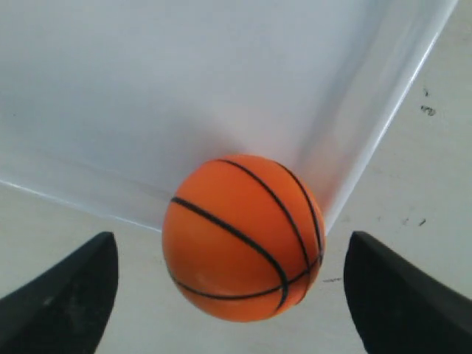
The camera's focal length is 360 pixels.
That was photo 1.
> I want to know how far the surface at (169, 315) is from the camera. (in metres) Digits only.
0.200
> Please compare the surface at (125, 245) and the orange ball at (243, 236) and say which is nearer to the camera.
orange ball at (243, 236)
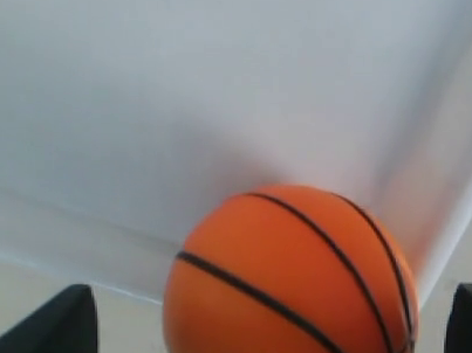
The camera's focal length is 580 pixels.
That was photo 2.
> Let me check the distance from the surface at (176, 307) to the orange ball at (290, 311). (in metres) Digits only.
0.027
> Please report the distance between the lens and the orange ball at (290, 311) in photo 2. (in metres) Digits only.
0.112
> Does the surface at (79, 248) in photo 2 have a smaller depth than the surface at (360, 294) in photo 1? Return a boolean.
false
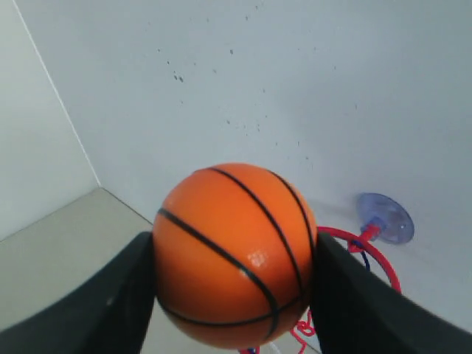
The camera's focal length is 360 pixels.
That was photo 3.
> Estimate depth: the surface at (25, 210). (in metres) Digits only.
0.795
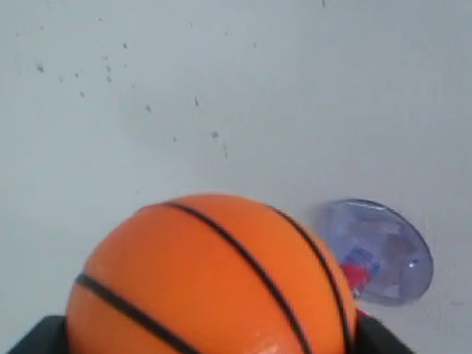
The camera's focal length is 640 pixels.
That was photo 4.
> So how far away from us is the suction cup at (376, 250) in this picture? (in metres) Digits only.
0.221
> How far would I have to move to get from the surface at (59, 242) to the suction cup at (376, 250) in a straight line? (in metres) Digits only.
0.184
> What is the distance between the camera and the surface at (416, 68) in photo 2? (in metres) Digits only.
0.147
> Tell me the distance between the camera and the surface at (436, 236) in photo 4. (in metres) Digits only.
0.208
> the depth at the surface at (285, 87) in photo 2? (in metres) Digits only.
0.154
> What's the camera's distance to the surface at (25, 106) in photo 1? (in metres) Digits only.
0.160
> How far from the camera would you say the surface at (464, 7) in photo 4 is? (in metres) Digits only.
0.172
